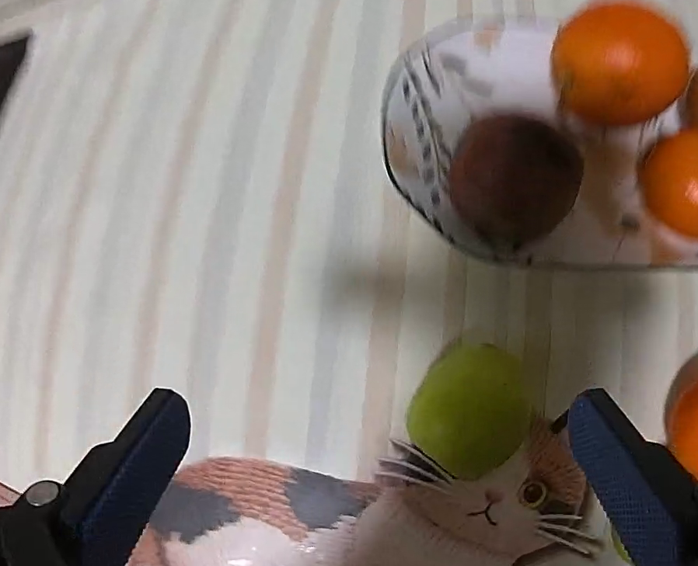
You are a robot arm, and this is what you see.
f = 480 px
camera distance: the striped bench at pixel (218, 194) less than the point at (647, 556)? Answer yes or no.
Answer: no
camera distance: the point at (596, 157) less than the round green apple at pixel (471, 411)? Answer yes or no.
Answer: no
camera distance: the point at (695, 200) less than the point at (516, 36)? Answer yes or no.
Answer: yes
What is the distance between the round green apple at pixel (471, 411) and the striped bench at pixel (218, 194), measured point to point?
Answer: about 19.5 cm
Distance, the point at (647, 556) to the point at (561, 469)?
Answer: about 18.1 cm
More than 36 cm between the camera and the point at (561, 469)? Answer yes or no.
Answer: no
